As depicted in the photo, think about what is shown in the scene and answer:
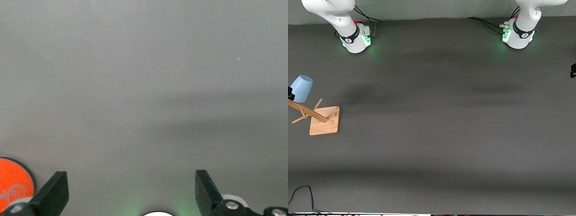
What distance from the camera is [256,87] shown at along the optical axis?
22.32 inches

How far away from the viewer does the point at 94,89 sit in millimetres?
577

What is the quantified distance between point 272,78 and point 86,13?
1.628ft

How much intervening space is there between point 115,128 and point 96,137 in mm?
63

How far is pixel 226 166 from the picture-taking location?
2.102 feet

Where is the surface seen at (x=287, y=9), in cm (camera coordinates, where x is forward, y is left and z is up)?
(50.5, -34.1, 23.5)

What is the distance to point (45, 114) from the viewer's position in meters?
0.602

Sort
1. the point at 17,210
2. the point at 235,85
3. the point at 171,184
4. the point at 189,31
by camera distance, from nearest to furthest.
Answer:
the point at 17,210 < the point at 189,31 < the point at 235,85 < the point at 171,184

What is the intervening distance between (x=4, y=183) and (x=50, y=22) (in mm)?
421

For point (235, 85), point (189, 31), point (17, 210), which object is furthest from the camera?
point (235, 85)

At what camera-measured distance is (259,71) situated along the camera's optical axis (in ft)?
1.816

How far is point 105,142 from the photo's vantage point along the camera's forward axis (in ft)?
2.052

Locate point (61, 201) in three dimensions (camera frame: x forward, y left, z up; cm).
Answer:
(14.5, 5.4, -6.1)

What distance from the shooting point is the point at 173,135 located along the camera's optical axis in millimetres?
614

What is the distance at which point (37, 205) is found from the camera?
116 millimetres

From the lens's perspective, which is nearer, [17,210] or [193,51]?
[17,210]

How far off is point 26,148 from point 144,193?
14.70 inches

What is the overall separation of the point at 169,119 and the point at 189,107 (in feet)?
0.211

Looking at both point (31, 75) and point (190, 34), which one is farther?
point (31, 75)

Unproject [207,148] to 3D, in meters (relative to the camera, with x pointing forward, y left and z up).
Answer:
(0.624, -0.180, -0.114)

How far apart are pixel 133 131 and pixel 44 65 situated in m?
0.290

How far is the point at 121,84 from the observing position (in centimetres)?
57.2

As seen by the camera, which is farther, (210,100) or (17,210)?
(210,100)
